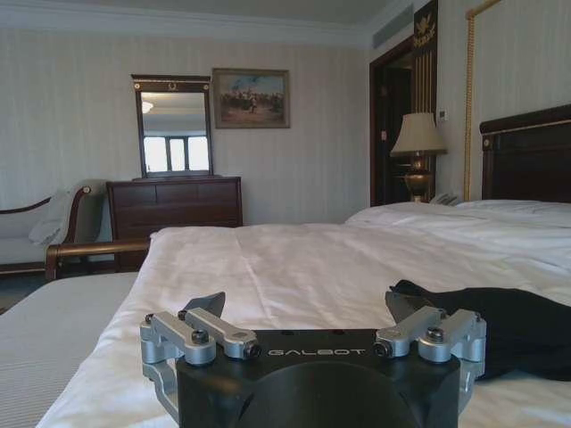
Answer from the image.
Q: Would you say the point at column 216, row 107 sits under 860 centimeters away from the camera? Answer yes or no.
A: Yes
Q: Please tell me the depth of the point at column 417, row 172 as seen from the camera. Round it.
A: 281 centimeters
Q: I want the one farther from the camera, the point at column 267, row 15 or the point at column 362, row 139.
A: The point at column 362, row 139
Q: Tell me the distance from the viewpoint to the point at column 62, row 15. Round it.
A: 319 centimeters
Q: In the actual world, the point at column 362, row 139 is how far from the point at column 216, row 107? Round it.
A: 168 centimeters
Q: Let me know the depth of the point at column 312, row 90. Round it.
A: 387 centimeters
Q: Q: distance between the point at column 417, row 172 and the point at column 312, row 90? Round it.
A: 167 centimeters
Q: Is the point at column 315, row 176 less than 300 centimeters away from where the picture was taken? Answer yes or no.
A: No
